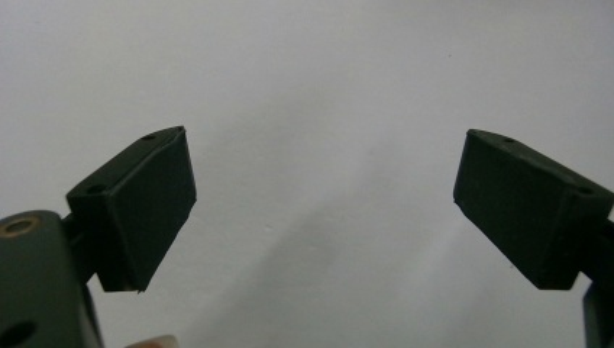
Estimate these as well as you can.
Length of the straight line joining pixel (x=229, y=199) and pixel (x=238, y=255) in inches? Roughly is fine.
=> 1in.
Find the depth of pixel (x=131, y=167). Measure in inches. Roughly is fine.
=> 3in.
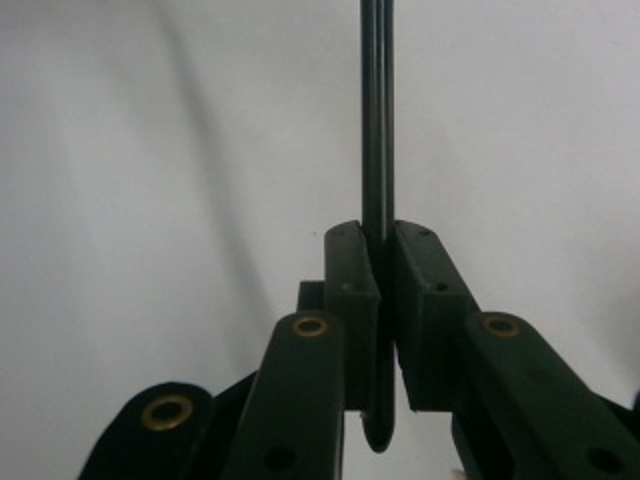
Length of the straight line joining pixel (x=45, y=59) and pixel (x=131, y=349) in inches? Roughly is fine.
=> 5in.
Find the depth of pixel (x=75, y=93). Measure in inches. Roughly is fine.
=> 7in.
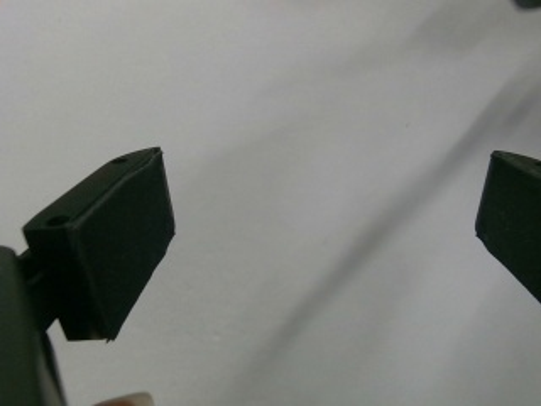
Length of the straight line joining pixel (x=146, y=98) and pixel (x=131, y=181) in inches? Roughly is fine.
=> 7in.
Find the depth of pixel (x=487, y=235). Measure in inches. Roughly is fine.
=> 4in.
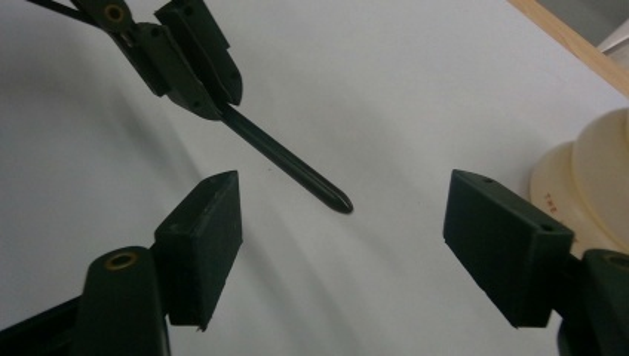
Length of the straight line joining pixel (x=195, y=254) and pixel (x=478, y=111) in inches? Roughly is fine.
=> 10in.
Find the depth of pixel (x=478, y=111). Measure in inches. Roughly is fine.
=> 10in.
